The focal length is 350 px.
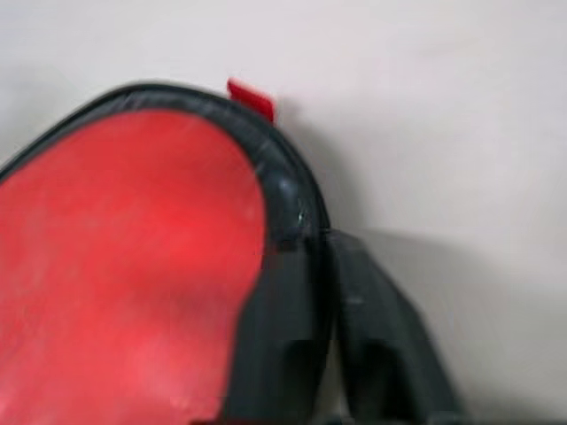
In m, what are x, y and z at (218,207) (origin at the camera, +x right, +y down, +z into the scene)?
(-0.020, -0.001, 0.116)

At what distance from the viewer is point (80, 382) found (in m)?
0.11

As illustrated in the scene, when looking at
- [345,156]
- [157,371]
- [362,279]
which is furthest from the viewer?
[345,156]

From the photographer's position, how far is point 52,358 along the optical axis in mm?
115

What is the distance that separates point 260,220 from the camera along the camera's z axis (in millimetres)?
109

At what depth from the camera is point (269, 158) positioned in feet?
0.39

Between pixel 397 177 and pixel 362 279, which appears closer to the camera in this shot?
pixel 362 279

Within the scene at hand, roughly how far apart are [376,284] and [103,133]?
13.6 centimetres

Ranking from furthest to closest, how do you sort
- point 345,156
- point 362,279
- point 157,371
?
point 345,156 → point 157,371 → point 362,279

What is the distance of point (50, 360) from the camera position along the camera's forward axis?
11.5 centimetres

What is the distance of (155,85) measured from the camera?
0.15 m

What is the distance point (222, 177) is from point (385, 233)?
60 mm

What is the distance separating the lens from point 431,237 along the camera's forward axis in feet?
0.38

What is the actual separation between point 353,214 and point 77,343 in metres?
0.10

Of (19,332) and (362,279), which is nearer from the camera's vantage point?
(362,279)

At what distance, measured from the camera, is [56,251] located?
0.435 feet

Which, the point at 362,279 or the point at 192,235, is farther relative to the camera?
the point at 192,235

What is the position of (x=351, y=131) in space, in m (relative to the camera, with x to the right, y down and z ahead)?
(0.030, -0.034, 0.147)

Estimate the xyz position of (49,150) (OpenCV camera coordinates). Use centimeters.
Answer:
(-10.7, -2.9, 16.1)

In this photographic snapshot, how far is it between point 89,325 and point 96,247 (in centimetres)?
2.8

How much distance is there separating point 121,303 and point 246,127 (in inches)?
2.91

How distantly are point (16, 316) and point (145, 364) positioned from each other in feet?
0.21

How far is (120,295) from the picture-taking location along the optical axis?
115 mm
